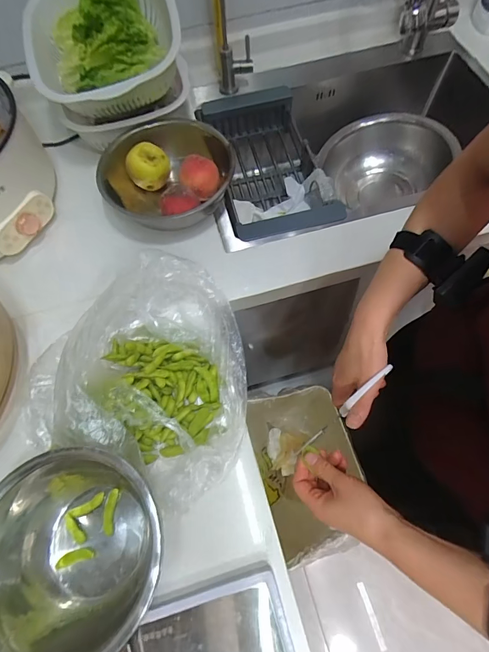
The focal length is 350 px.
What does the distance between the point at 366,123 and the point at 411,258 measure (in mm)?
610

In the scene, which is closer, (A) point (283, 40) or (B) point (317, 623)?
(A) point (283, 40)

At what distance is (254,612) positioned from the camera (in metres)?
0.375

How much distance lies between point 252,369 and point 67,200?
0.749 metres

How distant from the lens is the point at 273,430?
28.78 inches

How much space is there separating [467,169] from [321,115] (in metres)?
0.579

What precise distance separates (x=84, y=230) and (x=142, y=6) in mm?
373

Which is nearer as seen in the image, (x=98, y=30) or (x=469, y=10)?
(x=98, y=30)

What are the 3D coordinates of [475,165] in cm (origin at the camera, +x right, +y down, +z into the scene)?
(22.8, -15.8, 34.3)

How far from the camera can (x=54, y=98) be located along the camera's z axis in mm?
524

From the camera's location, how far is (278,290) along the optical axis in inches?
22.15

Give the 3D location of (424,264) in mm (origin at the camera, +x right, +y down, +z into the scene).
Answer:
(197, -67, 380)

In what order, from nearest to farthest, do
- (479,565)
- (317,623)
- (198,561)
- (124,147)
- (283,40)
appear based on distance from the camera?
(479,565) → (198,561) → (124,147) → (283,40) → (317,623)

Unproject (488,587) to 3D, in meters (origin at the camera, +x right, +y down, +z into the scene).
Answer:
(0.197, 0.211, 0.281)

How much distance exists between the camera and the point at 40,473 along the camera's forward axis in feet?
1.228

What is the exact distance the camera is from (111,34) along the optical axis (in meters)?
0.520

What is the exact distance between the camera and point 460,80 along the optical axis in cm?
77.7

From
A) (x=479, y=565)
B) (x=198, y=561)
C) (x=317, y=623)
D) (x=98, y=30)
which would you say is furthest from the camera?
(x=317, y=623)

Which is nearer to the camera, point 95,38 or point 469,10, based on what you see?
point 95,38

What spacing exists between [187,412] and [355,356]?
228 mm

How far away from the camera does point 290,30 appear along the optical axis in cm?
76.2

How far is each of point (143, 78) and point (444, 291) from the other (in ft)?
1.677

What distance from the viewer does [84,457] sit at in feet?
1.242
